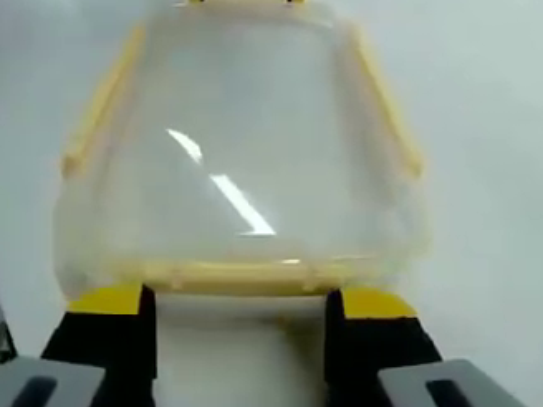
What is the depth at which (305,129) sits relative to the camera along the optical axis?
17.7 centimetres

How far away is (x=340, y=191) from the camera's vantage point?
0.158 meters

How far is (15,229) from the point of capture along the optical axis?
0.429ft

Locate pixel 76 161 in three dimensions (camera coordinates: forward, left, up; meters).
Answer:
(0.154, 0.096, 0.018)

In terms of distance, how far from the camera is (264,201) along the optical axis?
0.152 m

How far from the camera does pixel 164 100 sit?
0.180 metres

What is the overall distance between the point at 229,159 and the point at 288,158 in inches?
1.12

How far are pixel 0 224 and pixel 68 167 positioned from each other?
46 millimetres

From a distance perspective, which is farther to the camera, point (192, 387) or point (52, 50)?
point (52, 50)

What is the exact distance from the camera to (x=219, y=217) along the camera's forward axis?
0.481ft

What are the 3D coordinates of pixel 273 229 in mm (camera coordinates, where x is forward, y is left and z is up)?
(146, -1, -11)

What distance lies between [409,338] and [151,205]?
11.3cm

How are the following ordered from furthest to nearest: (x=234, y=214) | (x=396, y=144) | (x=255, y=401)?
(x=396, y=144)
(x=234, y=214)
(x=255, y=401)

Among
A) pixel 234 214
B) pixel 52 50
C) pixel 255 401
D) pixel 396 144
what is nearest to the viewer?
pixel 255 401

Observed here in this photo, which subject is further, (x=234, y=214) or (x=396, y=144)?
(x=396, y=144)

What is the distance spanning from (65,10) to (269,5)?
0.183 m

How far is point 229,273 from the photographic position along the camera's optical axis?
124mm

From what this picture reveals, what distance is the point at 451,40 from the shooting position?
0.818ft

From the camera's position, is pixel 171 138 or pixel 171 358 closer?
pixel 171 358

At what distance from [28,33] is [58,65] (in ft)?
0.241

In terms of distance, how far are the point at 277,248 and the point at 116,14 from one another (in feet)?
0.751

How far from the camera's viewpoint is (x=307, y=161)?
0.544 ft

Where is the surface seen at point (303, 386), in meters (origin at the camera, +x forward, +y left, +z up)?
(0.114, -0.013, -0.067)
